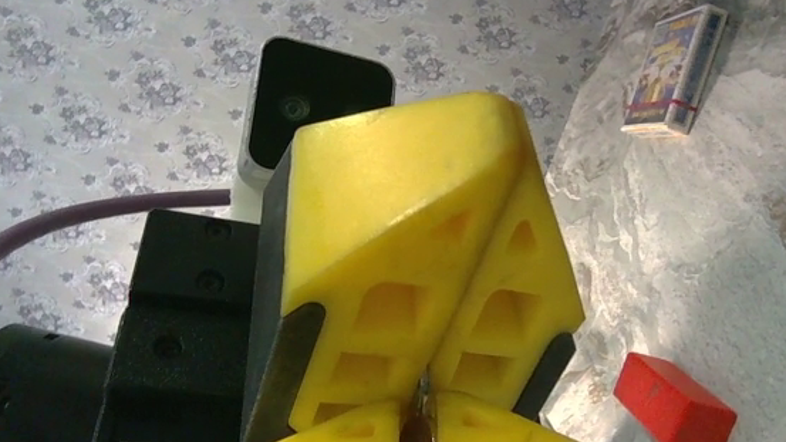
<question>What's the end-to-end length of the box at 661,108, in millimeters?</question>
<answer>92mm</answer>
<question>the box at 661,108 vs the small red block, which is further away</question>
<answer>the box</answer>
